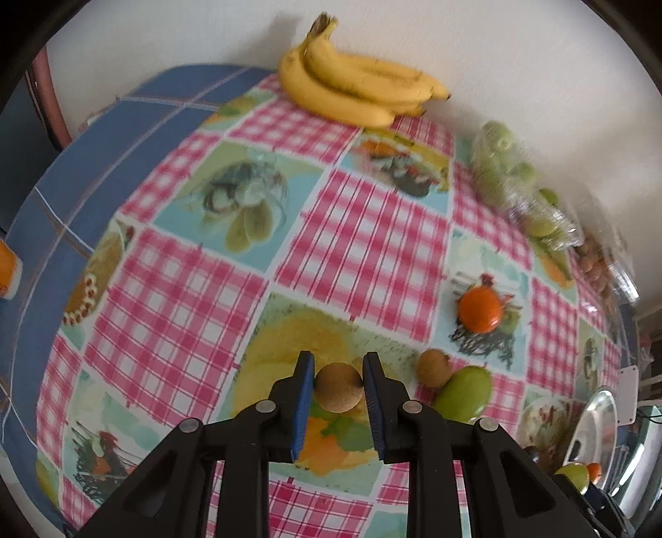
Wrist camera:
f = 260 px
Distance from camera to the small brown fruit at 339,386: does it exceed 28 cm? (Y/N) N.
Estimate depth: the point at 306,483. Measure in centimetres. Around 12.9 cm.
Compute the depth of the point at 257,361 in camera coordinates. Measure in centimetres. Around 15.2 cm.
